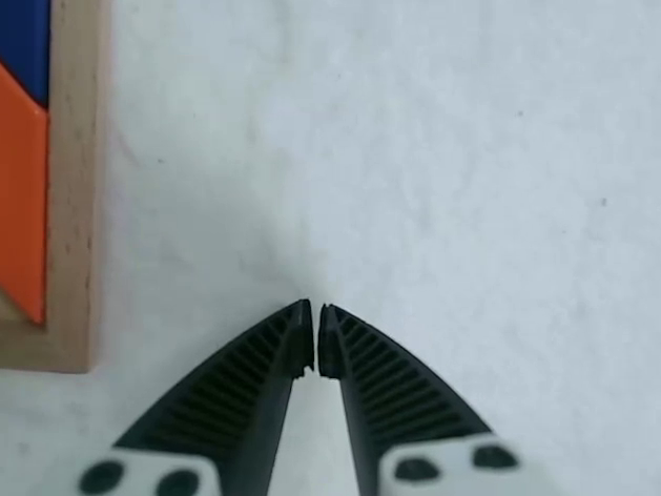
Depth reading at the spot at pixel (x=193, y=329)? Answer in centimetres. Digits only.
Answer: 12.3
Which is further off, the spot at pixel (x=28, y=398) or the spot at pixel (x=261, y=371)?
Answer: spot at pixel (x=28, y=398)
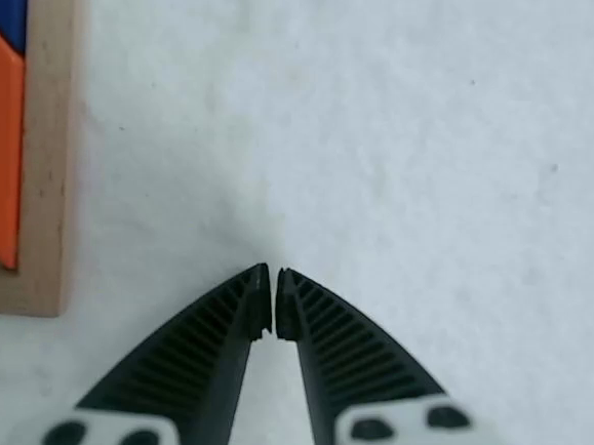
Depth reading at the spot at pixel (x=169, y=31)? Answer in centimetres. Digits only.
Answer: 11.6
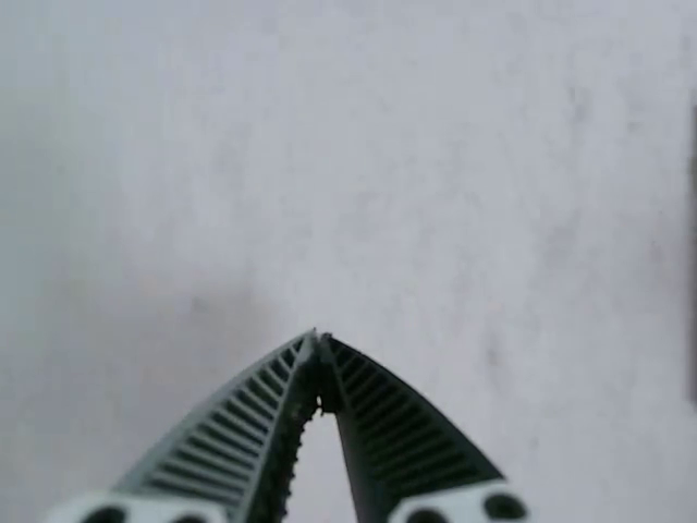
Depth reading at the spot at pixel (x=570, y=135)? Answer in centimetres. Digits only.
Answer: 17.3
